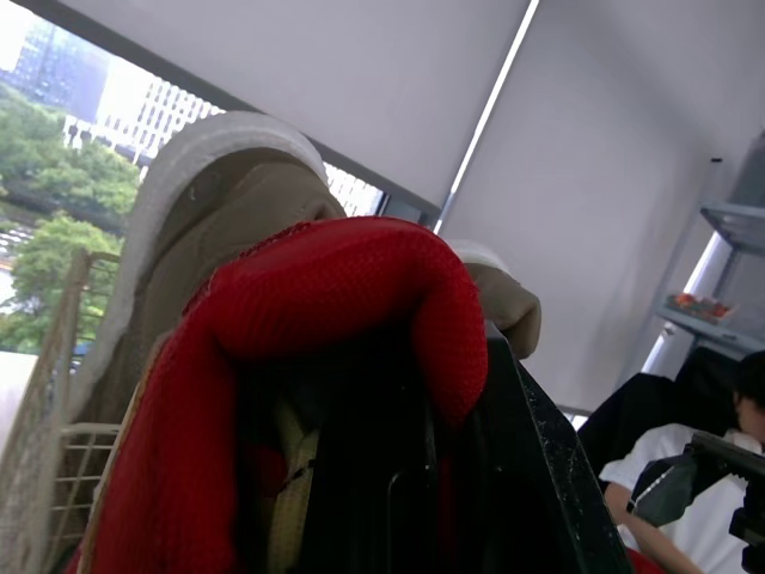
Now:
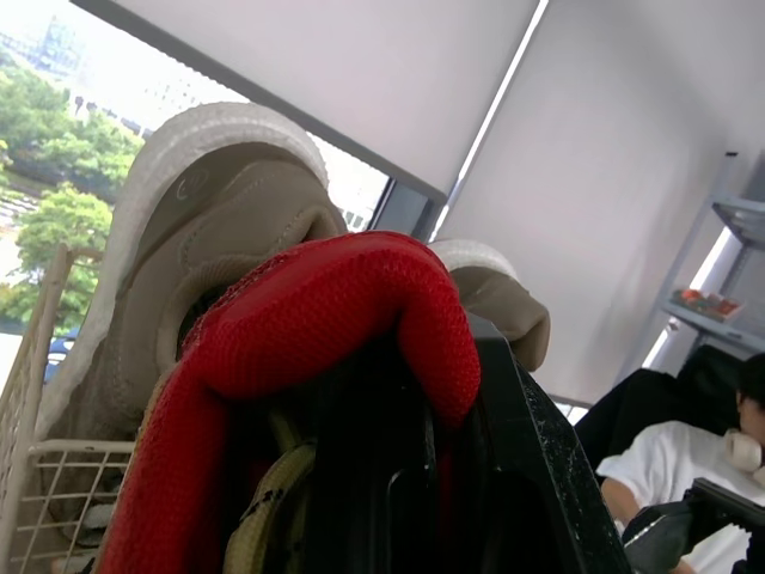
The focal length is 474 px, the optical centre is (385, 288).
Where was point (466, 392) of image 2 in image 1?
on the gripper
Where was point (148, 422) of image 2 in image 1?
on the gripper
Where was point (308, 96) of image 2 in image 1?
[300, 116]
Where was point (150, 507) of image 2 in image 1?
on the gripper
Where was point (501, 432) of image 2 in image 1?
on the gripper
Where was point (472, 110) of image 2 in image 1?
[461, 125]
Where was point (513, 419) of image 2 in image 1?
on the gripper
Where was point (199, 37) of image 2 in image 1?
[191, 63]
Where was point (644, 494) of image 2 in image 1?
hidden
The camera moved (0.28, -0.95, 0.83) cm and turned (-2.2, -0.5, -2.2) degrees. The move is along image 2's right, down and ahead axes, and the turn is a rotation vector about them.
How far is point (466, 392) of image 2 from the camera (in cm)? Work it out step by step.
Same point in image 1: it moves with the camera, so can't triangulate
Depth ≈ 6.3 cm
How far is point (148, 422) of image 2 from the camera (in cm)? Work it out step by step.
Same point in image 1: it moves with the camera, so can't triangulate
Depth ≈ 6.1 cm
